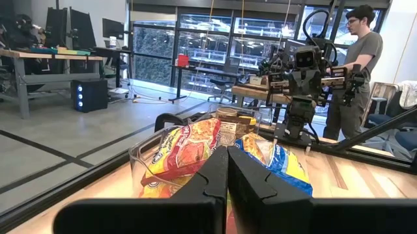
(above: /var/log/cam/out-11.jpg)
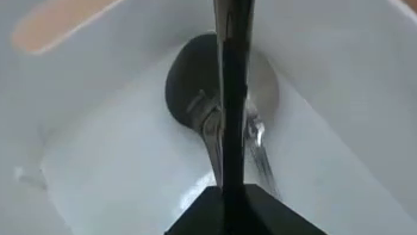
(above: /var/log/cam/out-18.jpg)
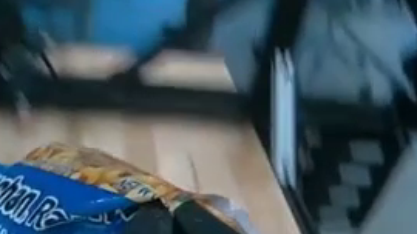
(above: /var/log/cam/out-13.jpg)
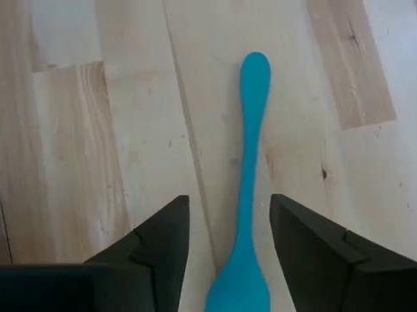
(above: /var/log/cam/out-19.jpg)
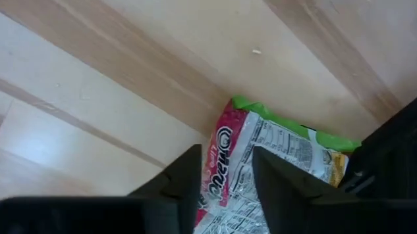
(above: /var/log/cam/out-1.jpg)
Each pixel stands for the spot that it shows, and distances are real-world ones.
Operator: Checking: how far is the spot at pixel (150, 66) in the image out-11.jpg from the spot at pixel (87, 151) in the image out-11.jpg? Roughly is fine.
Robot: Around 3.5 meters.
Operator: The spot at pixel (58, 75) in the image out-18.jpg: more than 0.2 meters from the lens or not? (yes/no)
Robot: No.
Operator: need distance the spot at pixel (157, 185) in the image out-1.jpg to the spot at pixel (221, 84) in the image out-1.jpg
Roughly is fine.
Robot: Approximately 0.1 meters.
